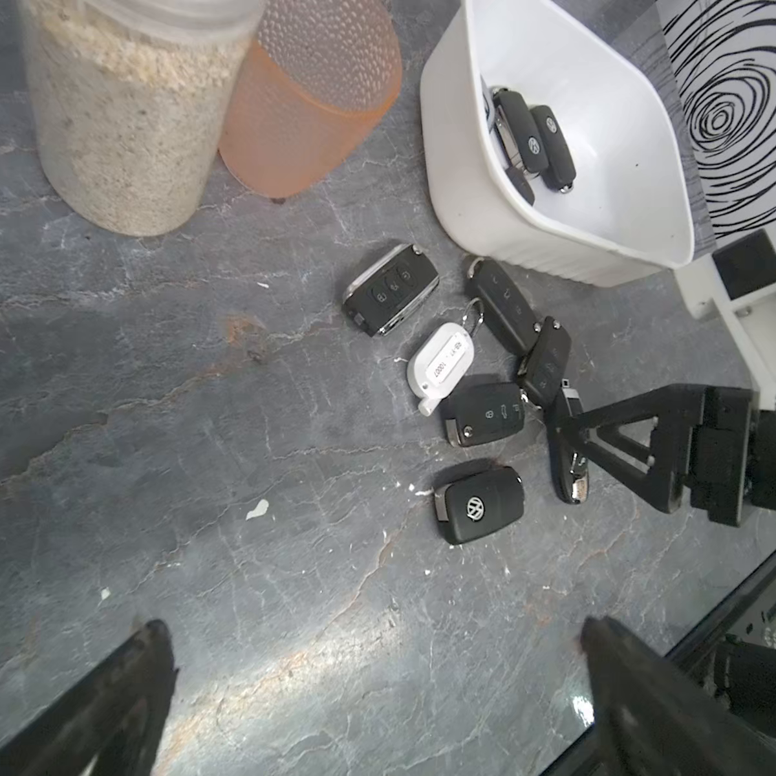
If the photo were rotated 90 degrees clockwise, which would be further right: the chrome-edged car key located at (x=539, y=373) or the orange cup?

The orange cup.

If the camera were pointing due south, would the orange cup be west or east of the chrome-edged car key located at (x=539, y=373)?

East.

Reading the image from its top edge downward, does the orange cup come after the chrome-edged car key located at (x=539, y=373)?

No.

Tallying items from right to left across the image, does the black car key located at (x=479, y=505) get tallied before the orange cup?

Yes.

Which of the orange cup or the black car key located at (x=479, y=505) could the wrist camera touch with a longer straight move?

The black car key.

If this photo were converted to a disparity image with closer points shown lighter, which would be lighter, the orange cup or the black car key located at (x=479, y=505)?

The orange cup.

